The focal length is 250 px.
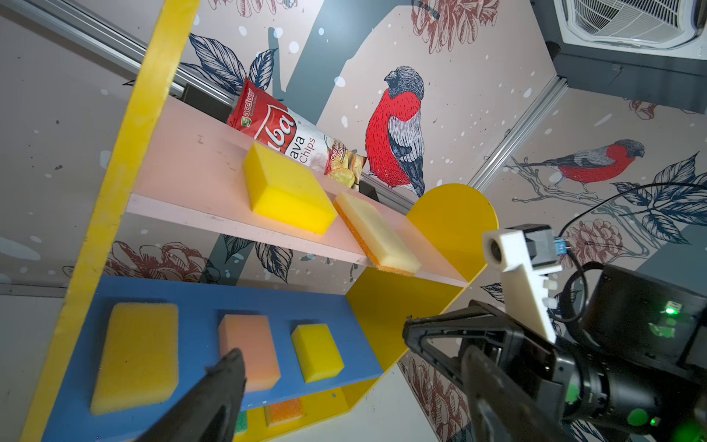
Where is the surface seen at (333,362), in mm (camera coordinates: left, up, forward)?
(34, -243, 440)

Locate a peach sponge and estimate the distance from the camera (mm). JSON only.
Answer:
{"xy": [250, 350], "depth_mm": 366}

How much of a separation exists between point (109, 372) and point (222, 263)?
0.349 metres

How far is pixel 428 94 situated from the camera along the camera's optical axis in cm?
59.9

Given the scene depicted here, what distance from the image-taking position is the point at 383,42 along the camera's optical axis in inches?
19.51

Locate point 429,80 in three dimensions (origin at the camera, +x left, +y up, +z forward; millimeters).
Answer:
(-183, 295, 583)

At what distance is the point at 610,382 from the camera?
7.71 inches

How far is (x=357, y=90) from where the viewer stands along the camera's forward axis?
52.4 cm

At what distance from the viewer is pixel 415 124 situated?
63.2 centimetres

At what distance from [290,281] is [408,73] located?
0.597 m

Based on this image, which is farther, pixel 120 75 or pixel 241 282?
pixel 241 282

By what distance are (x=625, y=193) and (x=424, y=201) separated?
470 millimetres

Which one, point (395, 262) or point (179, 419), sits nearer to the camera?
point (179, 419)

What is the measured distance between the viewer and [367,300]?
61.9cm

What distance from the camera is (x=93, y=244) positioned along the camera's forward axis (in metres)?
0.142

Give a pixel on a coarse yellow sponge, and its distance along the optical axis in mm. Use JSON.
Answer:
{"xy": [137, 355], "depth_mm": 283}

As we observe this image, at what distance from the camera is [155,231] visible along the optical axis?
0.491m

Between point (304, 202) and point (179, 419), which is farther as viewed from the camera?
point (304, 202)

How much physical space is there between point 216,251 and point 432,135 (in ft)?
2.003

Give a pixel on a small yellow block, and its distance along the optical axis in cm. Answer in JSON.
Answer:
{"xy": [317, 352], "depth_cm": 43.6}
